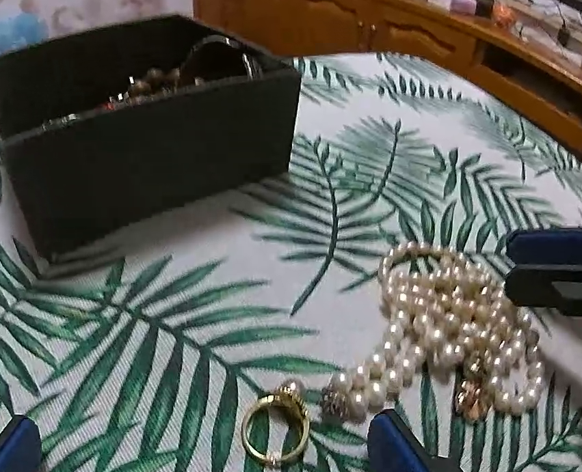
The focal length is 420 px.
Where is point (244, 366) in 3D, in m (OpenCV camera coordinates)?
(-0.015, 0.042, 0.131)

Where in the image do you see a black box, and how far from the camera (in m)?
[151,156], 0.156 m

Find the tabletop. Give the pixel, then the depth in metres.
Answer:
[137,313], 0.139 metres

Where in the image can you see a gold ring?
[274,429]

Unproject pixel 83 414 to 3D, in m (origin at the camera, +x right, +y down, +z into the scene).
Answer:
(-0.062, 0.054, 0.108)

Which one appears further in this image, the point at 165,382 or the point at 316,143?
the point at 316,143

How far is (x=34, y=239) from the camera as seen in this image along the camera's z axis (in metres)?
0.14

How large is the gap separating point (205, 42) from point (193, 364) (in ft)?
0.55

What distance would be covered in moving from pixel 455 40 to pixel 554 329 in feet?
3.93

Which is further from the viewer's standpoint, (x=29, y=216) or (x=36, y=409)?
(x=29, y=216)

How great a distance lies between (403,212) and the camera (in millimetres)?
207

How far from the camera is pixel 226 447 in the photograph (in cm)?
11.0

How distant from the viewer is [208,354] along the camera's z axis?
0.434 ft

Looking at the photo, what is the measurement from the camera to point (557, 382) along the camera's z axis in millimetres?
147

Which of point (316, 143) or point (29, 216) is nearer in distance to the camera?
point (29, 216)

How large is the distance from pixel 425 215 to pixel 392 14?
1.28 metres

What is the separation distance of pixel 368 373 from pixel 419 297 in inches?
1.44

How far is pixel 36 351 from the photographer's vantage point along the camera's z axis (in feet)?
0.40

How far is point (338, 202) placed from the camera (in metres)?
0.20

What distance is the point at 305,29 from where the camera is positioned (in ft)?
5.03
